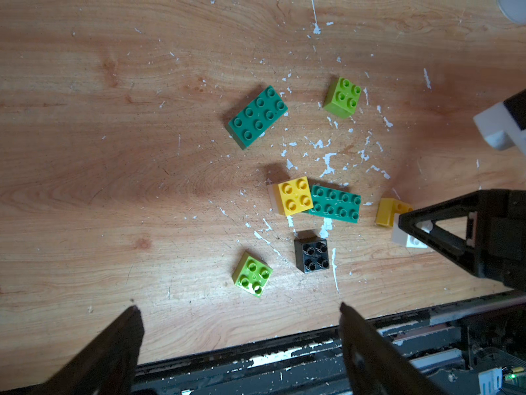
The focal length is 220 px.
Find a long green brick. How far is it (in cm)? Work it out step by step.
Position in the image: (263, 111)
Opposite edges: (233, 138), (279, 97)
Span in the image = sqrt((279 - 233)**2 + (138 - 97)**2) = 62 px
Actual span ~ 6.7 cm
Depth = focal length * actual span / span in the image = 220 * 6.7 / 62 = 23.8 cm
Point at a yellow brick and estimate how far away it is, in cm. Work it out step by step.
Position in the image: (390, 206)
Opposite edges: (390, 227), (397, 200)
Span in the image = sqrt((397 - 390)**2 + (227 - 200)**2) = 28 px
Actual span ~ 3.2 cm
Depth = focal length * actual span / span in the image = 220 * 3.2 / 28 = 25.1 cm
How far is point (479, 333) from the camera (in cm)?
31.3
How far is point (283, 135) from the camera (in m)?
0.265
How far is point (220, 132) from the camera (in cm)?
25.0
